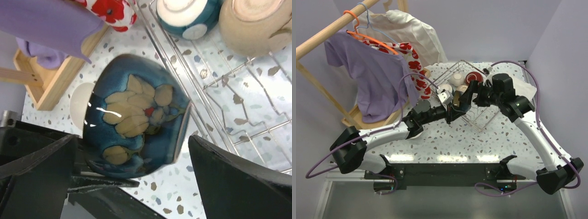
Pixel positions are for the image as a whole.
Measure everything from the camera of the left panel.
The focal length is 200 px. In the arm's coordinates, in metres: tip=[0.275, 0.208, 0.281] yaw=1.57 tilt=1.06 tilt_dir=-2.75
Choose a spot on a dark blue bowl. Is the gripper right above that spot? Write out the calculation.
Dark blue bowl: pixel (134, 123)
Going straight down, the gripper lands at: (135, 137)
Offset right in the image ≈ 0.000 m
Offset up in the image ≈ 0.011 m
Image right, in the arm's axes = (cos(yaw), sin(yaw)) = (cos(1.57), sin(1.57)) = (0.001, 1.000)
Image up, in the arm's axes = (-sin(yaw), cos(yaw)) = (-1.000, 0.001)
Move = offset right * image right + offset up * image up = 0.000 * (0.001, 1.000) + 0.011 * (-1.000, 0.001) = (-0.011, 0.000) m
Goal = tip + move = (0.275, 0.208) + (-0.011, 0.000) = (0.264, 0.208) m
Distance to move = sqrt((-0.011)^2 + 0.000^2) = 0.011 m
Lined up (within 0.02 m)? 0.011 < 0.02, so yes
